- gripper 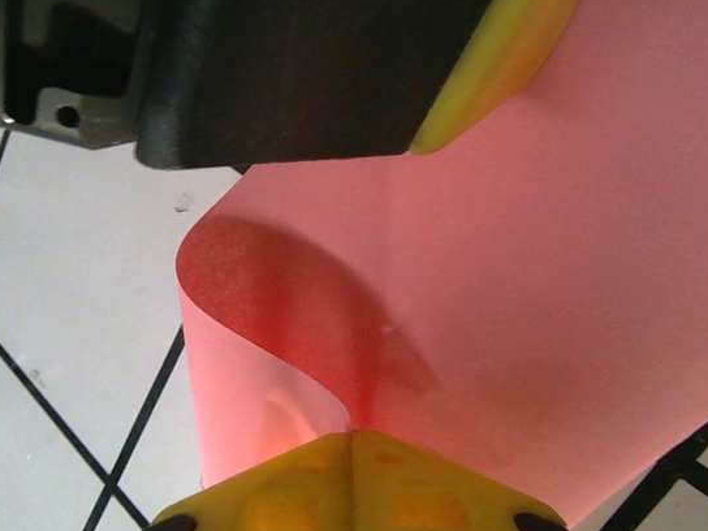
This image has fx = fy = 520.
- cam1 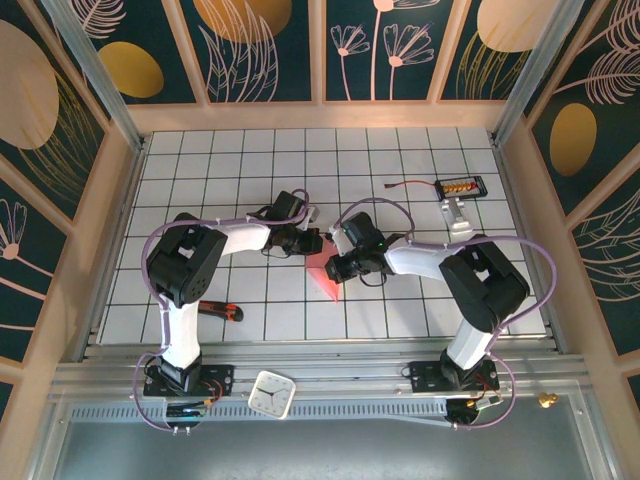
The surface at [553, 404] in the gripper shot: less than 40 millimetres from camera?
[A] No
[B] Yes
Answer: [A] No
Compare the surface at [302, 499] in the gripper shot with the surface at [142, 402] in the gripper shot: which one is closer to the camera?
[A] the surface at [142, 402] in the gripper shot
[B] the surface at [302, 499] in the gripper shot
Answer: [B] the surface at [302, 499] in the gripper shot
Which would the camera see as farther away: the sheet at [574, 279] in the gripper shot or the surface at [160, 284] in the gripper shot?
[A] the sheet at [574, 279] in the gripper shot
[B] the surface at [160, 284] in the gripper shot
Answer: [B] the surface at [160, 284] in the gripper shot
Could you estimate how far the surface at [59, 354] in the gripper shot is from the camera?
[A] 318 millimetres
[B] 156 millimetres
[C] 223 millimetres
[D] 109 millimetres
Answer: [B] 156 millimetres
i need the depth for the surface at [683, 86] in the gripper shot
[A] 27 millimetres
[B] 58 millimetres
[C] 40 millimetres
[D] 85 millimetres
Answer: [D] 85 millimetres
